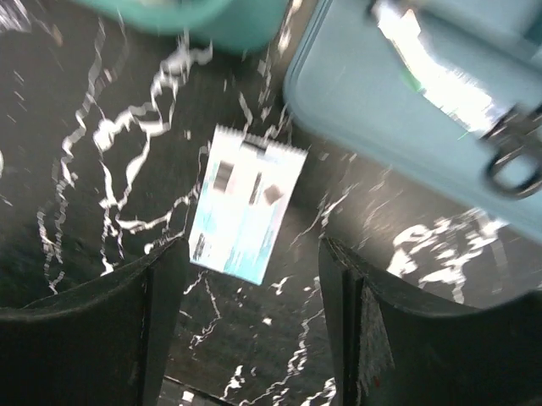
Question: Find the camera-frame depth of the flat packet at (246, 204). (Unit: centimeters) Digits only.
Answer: 22.7

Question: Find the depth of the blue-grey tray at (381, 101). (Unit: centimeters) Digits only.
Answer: 19.7

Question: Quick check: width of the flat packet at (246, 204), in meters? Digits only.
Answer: 0.059

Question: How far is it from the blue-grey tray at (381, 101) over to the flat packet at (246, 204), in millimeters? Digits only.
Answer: 106

